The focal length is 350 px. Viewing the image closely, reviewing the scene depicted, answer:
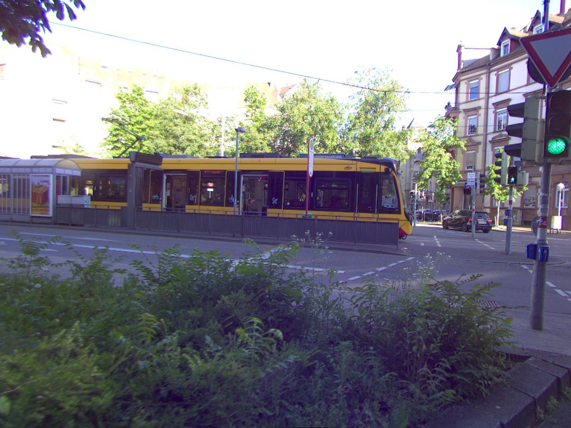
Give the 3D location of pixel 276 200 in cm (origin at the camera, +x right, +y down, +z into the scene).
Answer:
(-35, -53, 1500)

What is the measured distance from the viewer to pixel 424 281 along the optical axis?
7109 millimetres

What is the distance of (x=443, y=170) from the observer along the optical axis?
116 ft

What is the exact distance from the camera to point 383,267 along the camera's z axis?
8.47 metres

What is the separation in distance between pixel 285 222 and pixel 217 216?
2.77 m

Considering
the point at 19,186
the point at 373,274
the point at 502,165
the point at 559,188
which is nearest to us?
the point at 373,274

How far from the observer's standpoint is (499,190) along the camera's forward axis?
29.5 metres

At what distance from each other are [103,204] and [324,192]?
36.7 ft

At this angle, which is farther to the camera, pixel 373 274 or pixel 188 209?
pixel 188 209

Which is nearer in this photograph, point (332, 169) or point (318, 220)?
point (318, 220)

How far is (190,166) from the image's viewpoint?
54.4ft

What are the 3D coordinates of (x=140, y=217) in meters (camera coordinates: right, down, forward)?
(-5.95, 0.14, 14.95)

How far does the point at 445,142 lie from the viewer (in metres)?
35.8

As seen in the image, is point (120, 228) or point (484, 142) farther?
point (484, 142)

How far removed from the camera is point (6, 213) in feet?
58.3

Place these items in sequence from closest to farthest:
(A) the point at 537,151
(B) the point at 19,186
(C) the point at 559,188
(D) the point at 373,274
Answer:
(A) the point at 537,151 → (D) the point at 373,274 → (B) the point at 19,186 → (C) the point at 559,188

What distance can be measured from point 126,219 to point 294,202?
7.02 m

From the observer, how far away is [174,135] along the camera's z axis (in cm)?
3600

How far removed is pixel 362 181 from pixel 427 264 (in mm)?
7468

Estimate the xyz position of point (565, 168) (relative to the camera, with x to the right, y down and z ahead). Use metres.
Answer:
(22.39, -3.53, 26.55)

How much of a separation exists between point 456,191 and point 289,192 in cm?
2752

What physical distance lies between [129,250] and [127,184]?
6.19 meters

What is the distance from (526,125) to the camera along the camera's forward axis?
4.49 meters
